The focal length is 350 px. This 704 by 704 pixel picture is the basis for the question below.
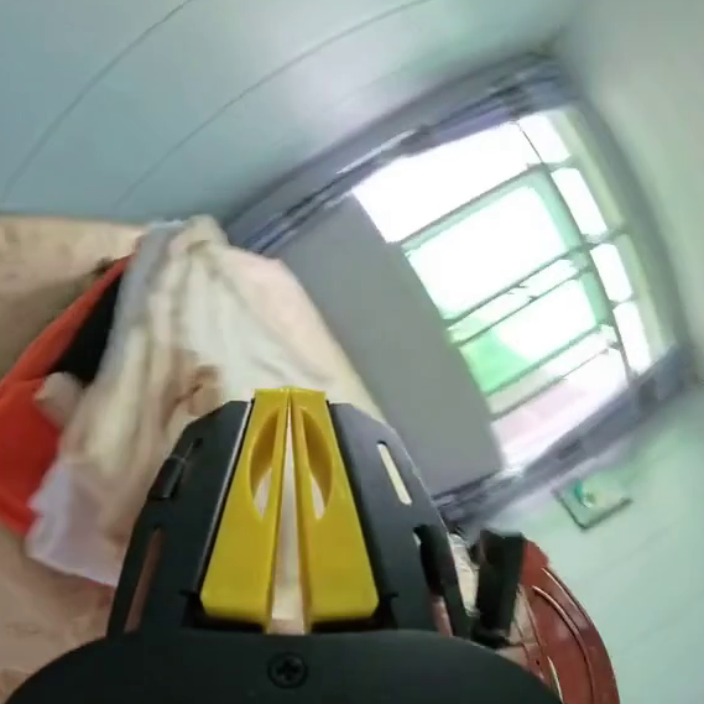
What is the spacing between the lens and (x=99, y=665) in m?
0.03

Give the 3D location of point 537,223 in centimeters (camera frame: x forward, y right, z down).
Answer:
(298.5, 175.2, -122.0)

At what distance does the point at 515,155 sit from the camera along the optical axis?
284.2 cm

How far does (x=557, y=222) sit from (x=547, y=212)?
13.3 cm

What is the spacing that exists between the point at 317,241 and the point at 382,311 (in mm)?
824

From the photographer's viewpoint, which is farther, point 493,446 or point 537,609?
point 493,446

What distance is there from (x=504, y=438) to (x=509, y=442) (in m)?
0.07

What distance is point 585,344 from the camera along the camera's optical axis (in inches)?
125.82

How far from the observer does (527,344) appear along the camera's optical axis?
10.522ft

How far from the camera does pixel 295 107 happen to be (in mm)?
1812

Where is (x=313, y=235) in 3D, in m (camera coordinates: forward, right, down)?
(2.985, -0.311, -1.020)

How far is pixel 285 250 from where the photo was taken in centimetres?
300.3

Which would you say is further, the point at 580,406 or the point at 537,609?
the point at 580,406

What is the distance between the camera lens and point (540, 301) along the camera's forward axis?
3126 millimetres

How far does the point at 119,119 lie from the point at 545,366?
145.65 inches

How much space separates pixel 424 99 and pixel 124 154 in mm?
2587

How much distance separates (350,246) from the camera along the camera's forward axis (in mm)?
2988

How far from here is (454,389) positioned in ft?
10.27

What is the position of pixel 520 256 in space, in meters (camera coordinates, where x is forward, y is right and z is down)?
(3.051, 1.566, -0.898)

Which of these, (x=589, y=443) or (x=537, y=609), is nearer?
(x=537, y=609)

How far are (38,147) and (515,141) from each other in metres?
3.49
